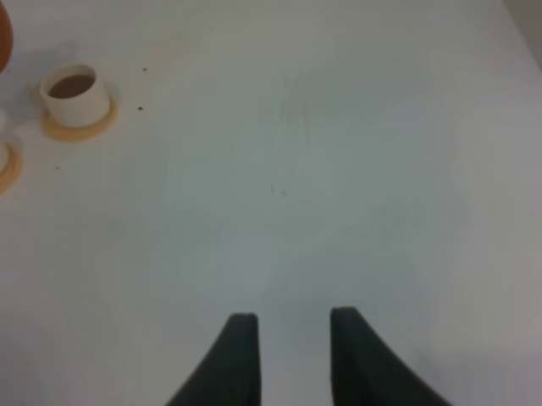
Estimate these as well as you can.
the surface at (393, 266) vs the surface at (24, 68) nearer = the surface at (393, 266)
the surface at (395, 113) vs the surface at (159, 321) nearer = the surface at (159, 321)
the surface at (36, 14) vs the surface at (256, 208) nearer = the surface at (256, 208)
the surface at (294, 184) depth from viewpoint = 45.9 cm
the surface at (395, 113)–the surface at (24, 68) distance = 40.5 cm
